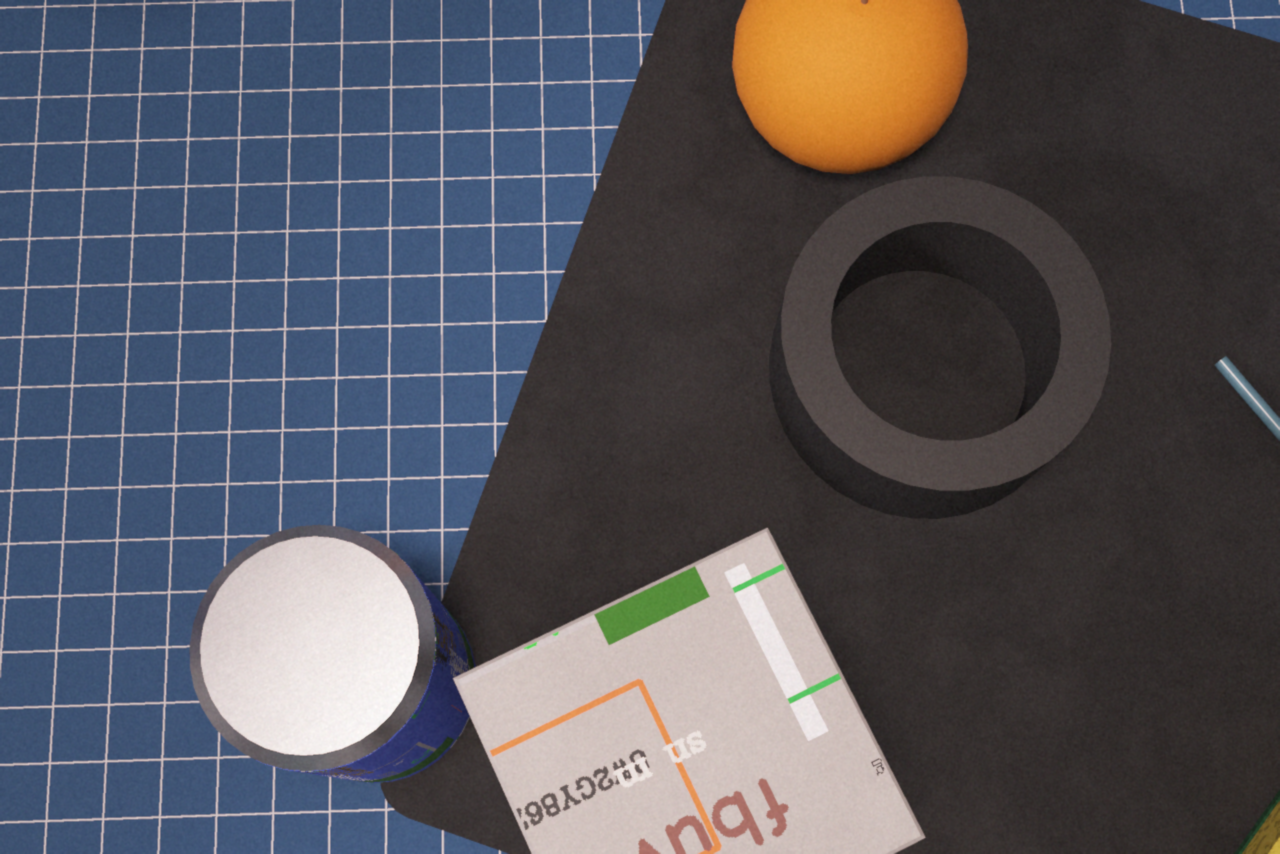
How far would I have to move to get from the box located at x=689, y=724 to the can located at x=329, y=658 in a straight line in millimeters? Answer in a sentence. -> I get 129mm.
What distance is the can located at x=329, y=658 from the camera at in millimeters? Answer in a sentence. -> That's 414mm.
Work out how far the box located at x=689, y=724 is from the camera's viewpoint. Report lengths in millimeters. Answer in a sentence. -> The camera is 324mm from the box located at x=689, y=724.
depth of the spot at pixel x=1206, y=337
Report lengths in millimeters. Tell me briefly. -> Looks like 565mm.
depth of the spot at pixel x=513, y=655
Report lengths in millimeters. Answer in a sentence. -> I'd say 328mm.
